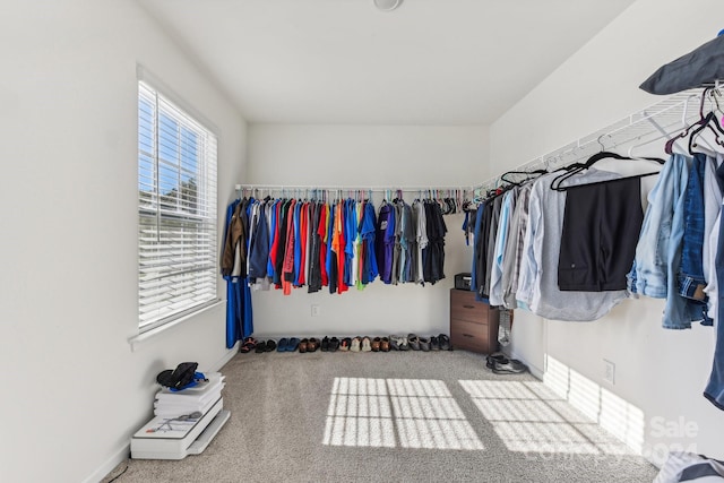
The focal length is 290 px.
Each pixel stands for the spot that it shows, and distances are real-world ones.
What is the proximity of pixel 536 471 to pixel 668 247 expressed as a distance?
127cm

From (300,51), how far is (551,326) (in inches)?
111

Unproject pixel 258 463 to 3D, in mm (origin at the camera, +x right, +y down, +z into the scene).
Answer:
(-557, 1194, 1542)

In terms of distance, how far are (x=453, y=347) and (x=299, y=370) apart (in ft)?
5.34

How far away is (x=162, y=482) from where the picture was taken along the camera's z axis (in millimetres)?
1416

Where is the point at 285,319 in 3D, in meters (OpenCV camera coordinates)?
(-0.89, 0.91, 3.33)

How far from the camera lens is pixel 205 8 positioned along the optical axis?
1.67m

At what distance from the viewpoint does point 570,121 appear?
208 cm

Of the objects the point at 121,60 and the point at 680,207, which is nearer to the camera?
the point at 680,207

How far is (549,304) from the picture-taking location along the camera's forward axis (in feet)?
5.29

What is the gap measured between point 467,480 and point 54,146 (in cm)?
242

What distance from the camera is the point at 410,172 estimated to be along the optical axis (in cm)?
338

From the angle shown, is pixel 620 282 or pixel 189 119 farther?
pixel 189 119

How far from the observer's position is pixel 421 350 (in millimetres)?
3084

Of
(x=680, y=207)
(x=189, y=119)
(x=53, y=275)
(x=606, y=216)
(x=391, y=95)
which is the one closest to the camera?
(x=680, y=207)

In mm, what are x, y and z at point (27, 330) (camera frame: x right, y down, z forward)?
(-1283, 343, 1100)

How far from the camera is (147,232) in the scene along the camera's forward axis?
176cm

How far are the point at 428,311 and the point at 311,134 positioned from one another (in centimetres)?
249

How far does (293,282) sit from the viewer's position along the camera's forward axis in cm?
273

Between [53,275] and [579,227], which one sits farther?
[579,227]

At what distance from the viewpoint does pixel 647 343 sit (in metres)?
1.53

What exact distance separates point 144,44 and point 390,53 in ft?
5.07

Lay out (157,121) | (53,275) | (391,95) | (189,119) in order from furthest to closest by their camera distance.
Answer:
(391,95) > (189,119) > (157,121) > (53,275)
